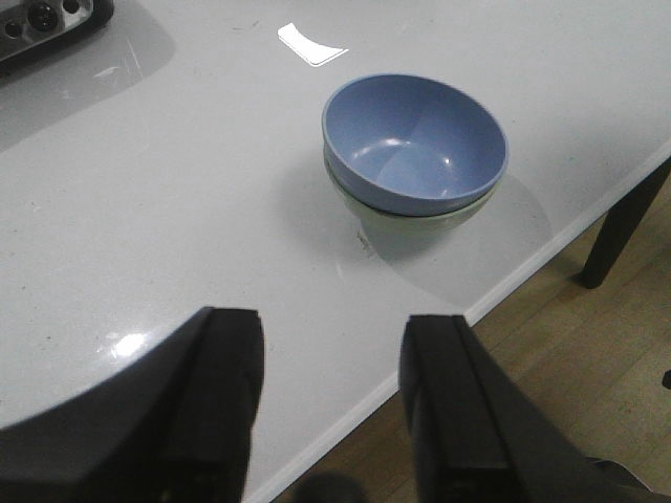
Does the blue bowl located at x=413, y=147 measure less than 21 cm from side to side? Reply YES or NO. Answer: YES
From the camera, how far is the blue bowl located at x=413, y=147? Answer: about 42.9 cm
